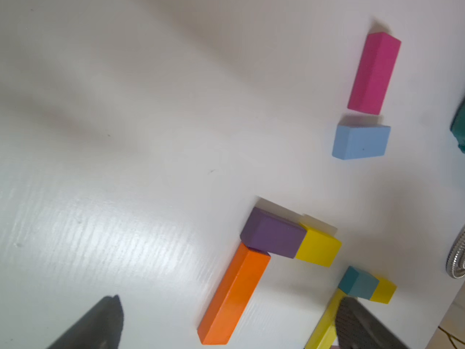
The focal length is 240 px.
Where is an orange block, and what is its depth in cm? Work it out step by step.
Pixel: (243, 273)
Opposite edges: (207, 344), (256, 250)
Apparent size = √((256 - 207)² + (344 - 250)²) = 106 px
Actual size ≈ 9.0 cm
Depth = focal length × actual size / apparent size = 240 × 9.0 / 106 = 20.4 cm
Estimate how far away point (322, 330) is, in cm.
30.8
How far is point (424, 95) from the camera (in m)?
0.274
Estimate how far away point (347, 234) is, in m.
0.285
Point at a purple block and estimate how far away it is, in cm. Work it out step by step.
Pixel: (270, 233)
Opposite edges: (266, 251), (280, 217)
Apparent size = √((280 - 266)² + (251 - 217)²) = 37 px
Actual size ≈ 3.0 cm
Depth = focal length × actual size / apparent size = 240 × 3.0 / 37 = 19.5 cm
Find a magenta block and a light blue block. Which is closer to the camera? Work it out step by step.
Magenta block: pixel (382, 45), depth ≈ 20.2 cm
Light blue block: pixel (360, 142), depth ≈ 22.6 cm
Compare the depths: 20.2 < 22.6
Closer to the camera: magenta block
